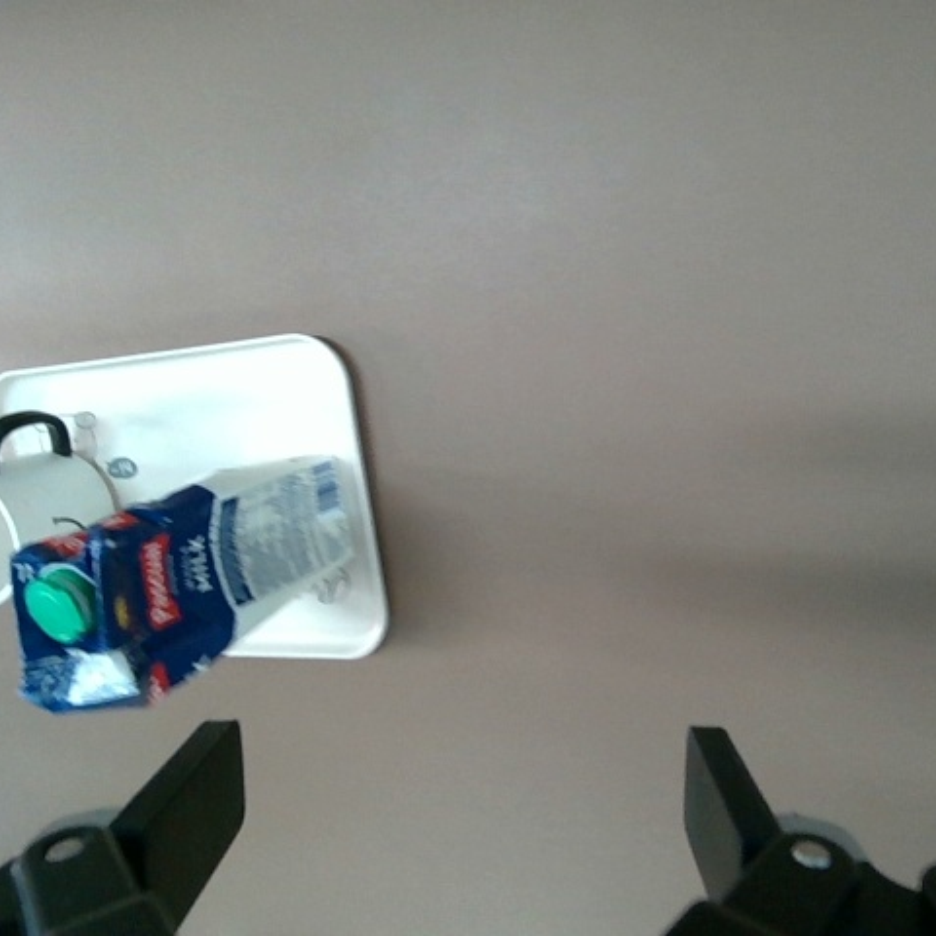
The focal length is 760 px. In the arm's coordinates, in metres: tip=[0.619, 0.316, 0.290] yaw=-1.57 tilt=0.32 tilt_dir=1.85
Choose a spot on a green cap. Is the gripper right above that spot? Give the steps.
Green cap: at (59, 599)
Spot straight below the gripper: (649, 476)
Gap right in the image ≈ -0.226 m
Gap up in the image ≈ -0.026 m
Image right, in the arm's axes = (cos(yaw), sin(yaw)) = (cos(-1.57), sin(-1.57)) = (0.001, -1.000)
Image up, in the arm's axes = (-sin(yaw), cos(yaw)) = (1.000, 0.001)
Move = gap right × image right + gap up × image up = -0.226 × (0.001, -1.000) + (-0.026) × (1.000, 0.001) = (-0.026, 0.226) m
Target = tip + move = (0.619, 0.316) + (-0.026, 0.226) = (0.593, 0.542) m
Length of the move = √((-0.026)² + 0.226²) = 0.227 m
Lined up (within 0.02 m)? 0.227 ≥ 0.02, so no
